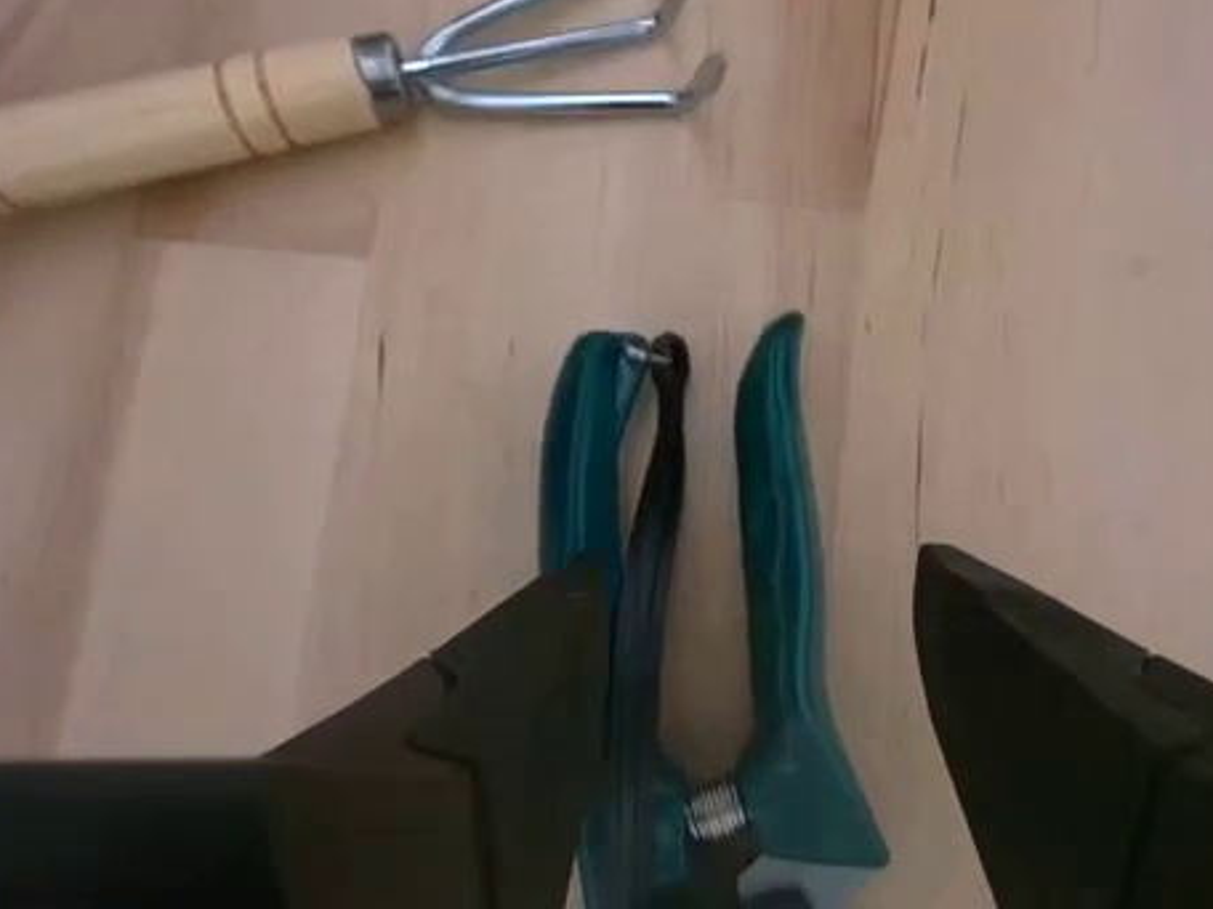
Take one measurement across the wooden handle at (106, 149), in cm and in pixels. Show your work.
Actual size ~ 1.7 cm
Endpoints: (94, 89), (115, 187)
Size in the image = sqrt((115 - 94)**2 + (187 - 89)**2) = 100 px
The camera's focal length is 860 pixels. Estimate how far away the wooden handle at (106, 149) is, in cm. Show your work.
Distance = focal length * actual size / size in the image = 860 * 1.7 / 100 = 14.6 cm
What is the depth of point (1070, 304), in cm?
16.1
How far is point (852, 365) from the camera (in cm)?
15.9
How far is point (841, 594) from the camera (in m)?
0.15
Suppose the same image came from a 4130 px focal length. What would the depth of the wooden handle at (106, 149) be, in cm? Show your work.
Distance = focal length * actual size / size in the image = 4130 * 1.7 / 100 = 70.2 cm
